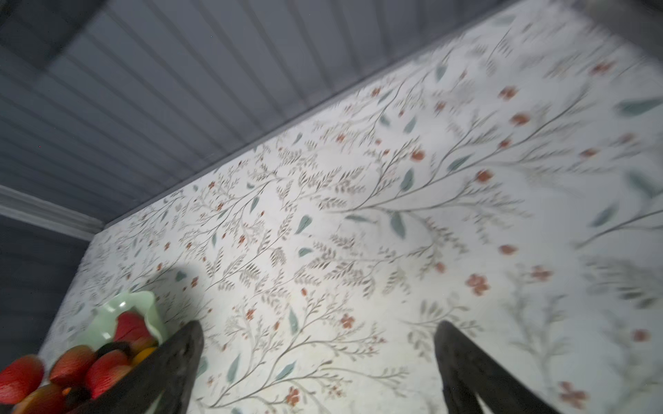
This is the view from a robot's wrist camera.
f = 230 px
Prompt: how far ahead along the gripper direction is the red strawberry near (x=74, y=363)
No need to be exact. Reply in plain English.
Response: Around 11 cm forward.

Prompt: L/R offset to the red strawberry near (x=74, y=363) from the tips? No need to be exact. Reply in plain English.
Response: From here, 29 cm left.

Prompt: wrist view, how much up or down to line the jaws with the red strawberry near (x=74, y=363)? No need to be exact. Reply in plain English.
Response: Target offset 20 cm down.

